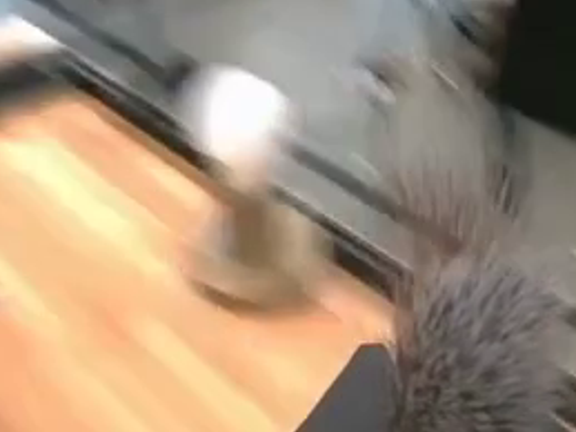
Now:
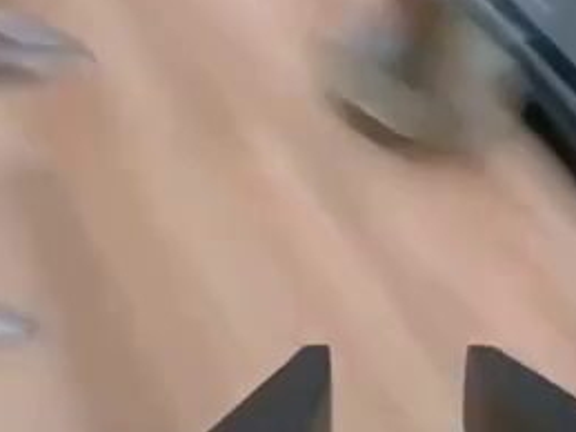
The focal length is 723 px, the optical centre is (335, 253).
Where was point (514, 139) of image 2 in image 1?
[336, 284]
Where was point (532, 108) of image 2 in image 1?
[346, 259]
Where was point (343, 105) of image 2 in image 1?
[207, 291]
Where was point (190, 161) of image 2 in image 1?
[97, 361]
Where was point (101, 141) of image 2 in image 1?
[23, 363]
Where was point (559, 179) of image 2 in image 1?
[380, 303]
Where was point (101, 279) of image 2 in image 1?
out of view
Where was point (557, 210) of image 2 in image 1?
[383, 325]
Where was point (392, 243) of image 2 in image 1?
[266, 380]
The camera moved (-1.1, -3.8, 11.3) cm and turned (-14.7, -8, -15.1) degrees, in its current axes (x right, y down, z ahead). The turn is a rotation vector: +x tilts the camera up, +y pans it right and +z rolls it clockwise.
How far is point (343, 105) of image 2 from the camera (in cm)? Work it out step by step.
Match in image 1: (207, 291)
Lens distortion: small
Corrected for the turn = (207, 291) rotated by (14.7, 8, 15.1) degrees = (326, 84)
Disparity in y = 84 − 105 = -21 px
Pixels from centre = 84 − 253 = -169 px
Depth = (focal length × move down − pixels from centre × move ahead) / disparity = (723 × (-3.8) − (-169) × 11.3) / (-21) = (-2747.4 − (-1909.7)) / (-21) = -837.7 / (-21) = 39.9 cm
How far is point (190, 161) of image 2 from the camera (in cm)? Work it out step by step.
Match in image 1: (97, 361)
Lens distortion: small
Corrected for the turn = (97, 361) rotated by (14.7, 8, 15.1) degrees = (208, 125)
Disparity in y = 125 − 161 = -36 px
Pixels from centre = 125 − 253 = -128 px
Depth = (focal length × move down − pixels from centre × move ahead) / disparity = (723 × (-3.8) − (-128) × 11.3) / (-36) = (-2747.4 − (-1446.4)) / (-36) = -1301 / (-36) = 36.1 cm
